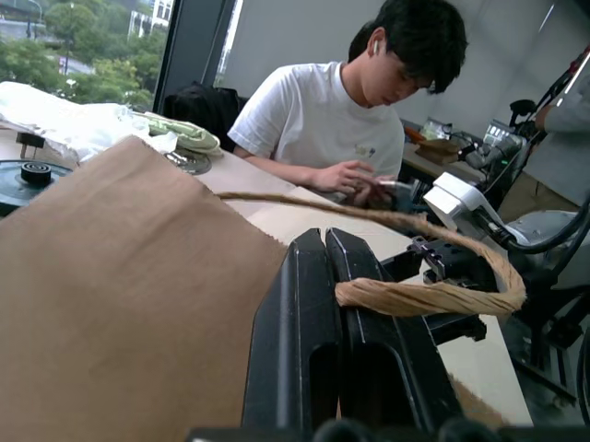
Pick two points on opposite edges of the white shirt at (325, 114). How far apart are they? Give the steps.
Actual span ~ 41.9 cm
Opposite edges: (246, 105), (401, 124)
Span in pixels = sqrt((401 - 246)**2 + (124 - 105)**2) = 156 px
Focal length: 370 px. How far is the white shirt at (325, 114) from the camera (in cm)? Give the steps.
Depth = focal length * actual span / span in pixels = 370 * 41.9 / 156 = 99.4 cm
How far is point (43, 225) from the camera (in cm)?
12.8
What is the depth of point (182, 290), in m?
0.110
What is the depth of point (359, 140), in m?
0.952
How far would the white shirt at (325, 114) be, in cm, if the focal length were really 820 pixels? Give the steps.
Depth = focal length * actual span / span in pixels = 820 * 41.9 / 156 = 220.2 cm
